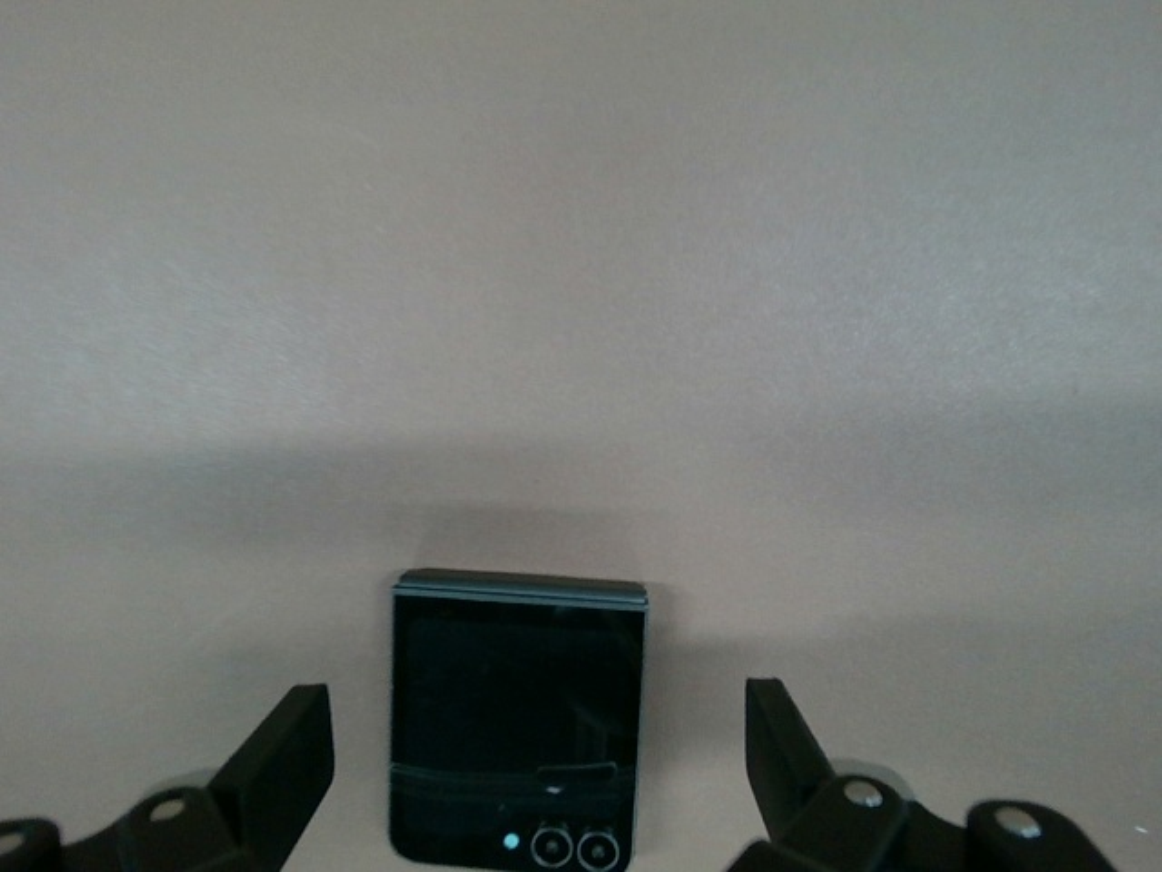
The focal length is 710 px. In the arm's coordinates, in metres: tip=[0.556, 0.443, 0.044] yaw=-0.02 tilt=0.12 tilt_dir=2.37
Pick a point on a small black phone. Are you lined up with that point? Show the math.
Small black phone: pixel (514, 667)
Going straight down, the gripper lands at: (552, 656)
Gap right in the picture ≈ -0.011 m
Gap up in the picture ≈ -0.003 m
Picture right, in the arm's axes = (cos(yaw), sin(yaw)) = (cos(-0.02), sin(-0.02)) = (1.000, -0.020)
Picture up, in the arm's axes = (-sin(yaw), cos(yaw)) = (0.020, 1.000)
Move = gap right · picture right + gap up · picture up = -0.011 · (1.000, -0.020) + (-0.003) · (0.020, 1.000) = (-0.011, -0.003) m
New position = tip + move = (0.556, 0.443) + (-0.011, -0.003) = (0.545, 0.440) m
Distance to move = √((-0.011)² + (-0.003)²) = 0.011 m
Lined up (within 0.02 m)? 0.011 < 0.02, so yes
